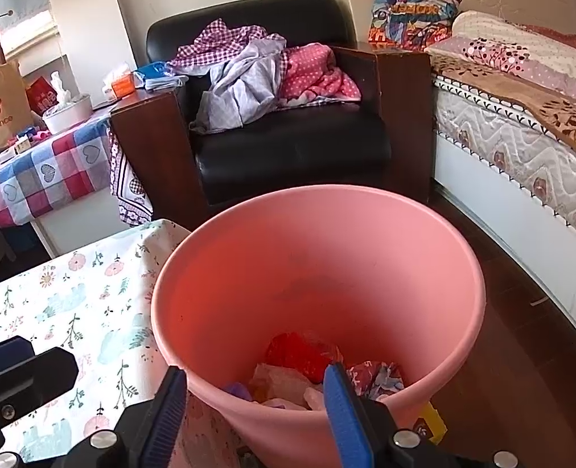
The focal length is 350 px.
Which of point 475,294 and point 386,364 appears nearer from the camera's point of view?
point 475,294

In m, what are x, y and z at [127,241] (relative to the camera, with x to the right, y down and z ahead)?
(-0.171, 0.004, 0.349)

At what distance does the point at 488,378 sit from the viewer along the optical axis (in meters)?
0.657

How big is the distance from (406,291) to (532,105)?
2.177 feet

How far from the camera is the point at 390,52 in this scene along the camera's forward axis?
910 mm

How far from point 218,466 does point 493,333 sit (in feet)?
2.551

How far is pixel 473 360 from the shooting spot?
27.68 inches

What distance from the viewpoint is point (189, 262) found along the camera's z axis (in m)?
0.270

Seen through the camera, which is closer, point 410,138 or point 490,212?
point 490,212

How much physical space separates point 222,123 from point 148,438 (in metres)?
0.985

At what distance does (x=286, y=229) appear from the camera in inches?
13.01

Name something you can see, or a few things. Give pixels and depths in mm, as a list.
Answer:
- table (72, 306): 291 mm
- pink bin (367, 226): 315 mm

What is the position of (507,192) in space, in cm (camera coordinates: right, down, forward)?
(57.7, -12.7, 78.7)

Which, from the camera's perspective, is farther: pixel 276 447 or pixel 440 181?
pixel 440 181

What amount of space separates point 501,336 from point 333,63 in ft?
3.227

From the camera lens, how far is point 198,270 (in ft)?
0.915

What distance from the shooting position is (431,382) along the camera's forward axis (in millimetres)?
146

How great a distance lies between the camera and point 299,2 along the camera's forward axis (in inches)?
48.20
